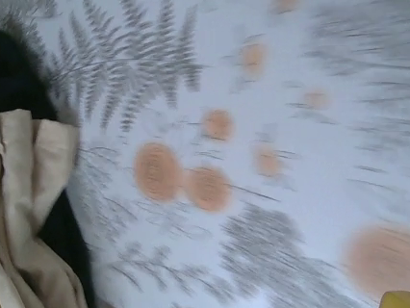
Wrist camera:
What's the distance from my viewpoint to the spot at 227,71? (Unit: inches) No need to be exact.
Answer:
approximately 8 inches
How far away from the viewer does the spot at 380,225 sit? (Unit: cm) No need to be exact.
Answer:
approximately 18 centimeters
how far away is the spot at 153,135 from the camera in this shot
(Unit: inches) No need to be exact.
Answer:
approximately 10 inches
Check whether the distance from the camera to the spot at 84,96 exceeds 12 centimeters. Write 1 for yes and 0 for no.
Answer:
1
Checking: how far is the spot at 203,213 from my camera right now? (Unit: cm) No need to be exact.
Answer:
approximately 23 centimeters
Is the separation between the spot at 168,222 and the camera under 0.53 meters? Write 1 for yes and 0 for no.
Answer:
1
